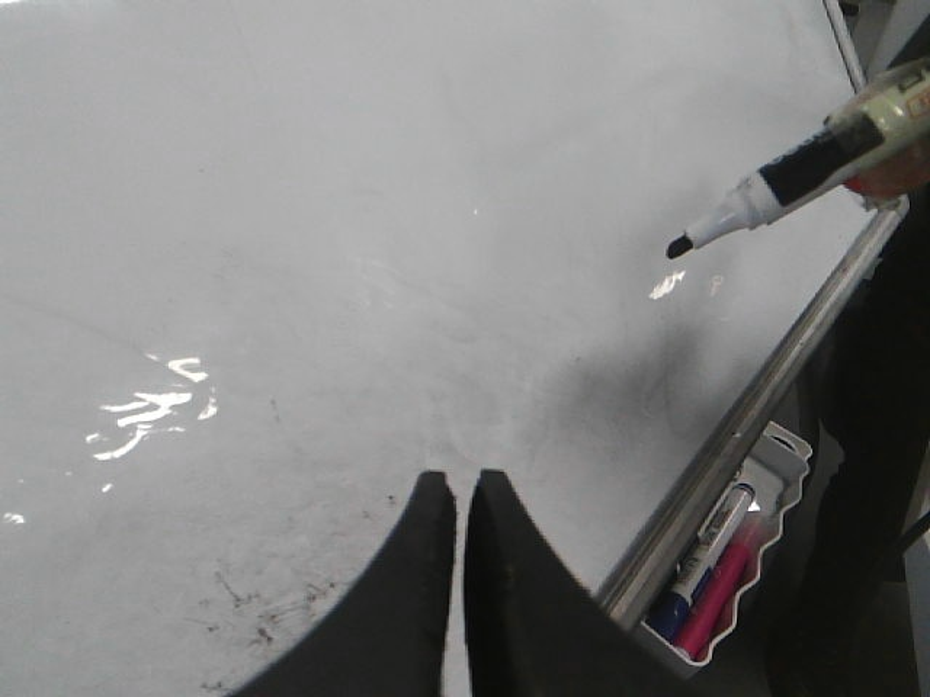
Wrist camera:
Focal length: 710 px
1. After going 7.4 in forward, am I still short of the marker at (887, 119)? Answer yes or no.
No
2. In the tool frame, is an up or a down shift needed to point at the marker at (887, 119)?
Up
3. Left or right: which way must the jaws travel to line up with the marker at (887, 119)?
Right
